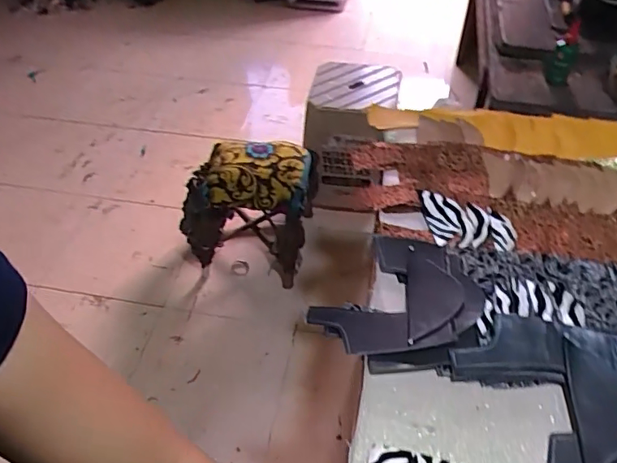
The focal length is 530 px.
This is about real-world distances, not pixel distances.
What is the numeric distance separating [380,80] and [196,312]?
93.0 centimetres

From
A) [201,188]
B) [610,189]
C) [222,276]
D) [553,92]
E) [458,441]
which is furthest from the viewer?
[222,276]

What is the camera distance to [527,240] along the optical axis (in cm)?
74.8

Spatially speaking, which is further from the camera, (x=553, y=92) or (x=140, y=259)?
(x=140, y=259)

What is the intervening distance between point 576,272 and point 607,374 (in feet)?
0.49

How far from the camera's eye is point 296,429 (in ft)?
4.45

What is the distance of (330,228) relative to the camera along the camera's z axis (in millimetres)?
1864

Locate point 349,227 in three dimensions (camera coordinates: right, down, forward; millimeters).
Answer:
(144, -16, 1852)

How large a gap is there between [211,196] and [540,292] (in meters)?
0.99

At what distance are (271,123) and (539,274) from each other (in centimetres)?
177.5

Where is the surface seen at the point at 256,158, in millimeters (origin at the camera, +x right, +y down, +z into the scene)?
(-150, -208, 1516)

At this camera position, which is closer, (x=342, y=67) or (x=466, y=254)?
(x=466, y=254)

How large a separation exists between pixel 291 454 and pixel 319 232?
792 millimetres

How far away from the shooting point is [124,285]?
67.54 inches

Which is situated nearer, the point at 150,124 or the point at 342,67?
the point at 342,67

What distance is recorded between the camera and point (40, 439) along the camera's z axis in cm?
27.1

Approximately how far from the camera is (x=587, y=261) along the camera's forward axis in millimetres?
707

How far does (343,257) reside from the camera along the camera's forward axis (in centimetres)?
185.3

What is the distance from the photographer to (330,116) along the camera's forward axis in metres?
1.61

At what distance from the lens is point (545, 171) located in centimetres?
83.2

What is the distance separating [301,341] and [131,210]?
0.86 m

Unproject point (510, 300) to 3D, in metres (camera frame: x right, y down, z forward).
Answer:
(0.255, 0.088, 0.668)

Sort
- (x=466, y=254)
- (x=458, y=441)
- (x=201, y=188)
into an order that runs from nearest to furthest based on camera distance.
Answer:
(x=458, y=441) → (x=466, y=254) → (x=201, y=188)
